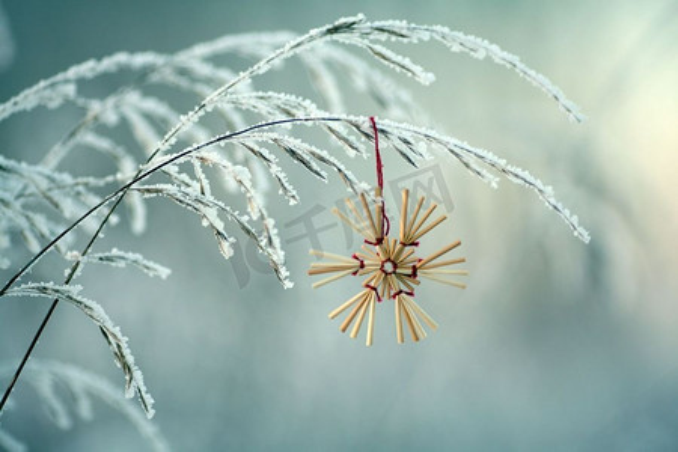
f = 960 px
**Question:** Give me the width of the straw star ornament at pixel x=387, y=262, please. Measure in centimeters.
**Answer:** 5.4

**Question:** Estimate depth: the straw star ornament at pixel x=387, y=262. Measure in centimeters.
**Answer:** 34.6

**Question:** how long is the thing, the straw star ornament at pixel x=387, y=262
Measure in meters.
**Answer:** 0.080

